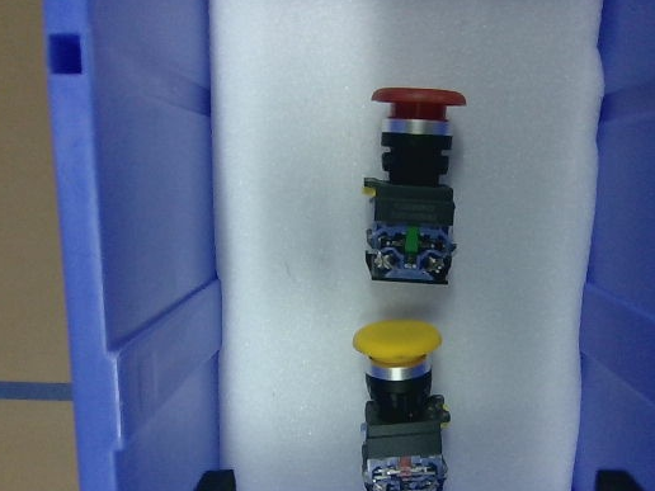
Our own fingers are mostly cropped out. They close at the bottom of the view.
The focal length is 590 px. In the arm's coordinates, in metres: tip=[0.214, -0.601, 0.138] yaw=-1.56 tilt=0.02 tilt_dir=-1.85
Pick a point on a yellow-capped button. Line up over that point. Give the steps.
Yellow-capped button: pixel (397, 397)
Spot straight below the gripper: (402, 382)
Error right in the picture ≈ -0.002 m
Error up in the picture ≈ -0.006 m
Picture right, in the arm's axes = (cos(yaw), sin(yaw)) = (cos(-1.56), sin(-1.56)) = (0.011, -1.000)
Picture up, in the arm's axes = (-sin(yaw), cos(yaw)) = (1.000, 0.011)
Move = error right × picture right + error up × picture up = -0.002 × (0.011, -1.000) + (-0.006) × (1.000, 0.011) = (-0.006, 0.002) m
Goal = tip + move = (0.214, -0.601) + (-0.006, 0.002) = (0.208, -0.599) m
Distance to move = √((-0.006)² + 0.002²) = 0.006 m
Lined up to begin with (within 0.02 m)? 0.006 < 0.02, so yes
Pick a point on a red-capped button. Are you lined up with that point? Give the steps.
Red-capped button: pixel (413, 180)
Spot straight below the gripper: (402, 382)
Error right in the picture ≈ 0.006 m
Error up in the picture ≈ 0.085 m
Picture right, in the arm's axes = (cos(yaw), sin(yaw)) = (cos(-1.56), sin(-1.56)) = (0.011, -1.000)
Picture up, in the arm's axes = (-sin(yaw), cos(yaw)) = (1.000, 0.011)
Move = error right × picture right + error up × picture up = 0.006 × (0.011, -1.000) + 0.085 × (1.000, 0.011) = (0.085, -0.005) m
Goal = tip + move = (0.214, -0.601) + (0.085, -0.005) = (0.299, -0.606) m
Distance to move = √(0.085² + (-0.005)²) = 0.085 m
Lined up (within 0.02 m)? 0.085 ≥ 0.02, so no
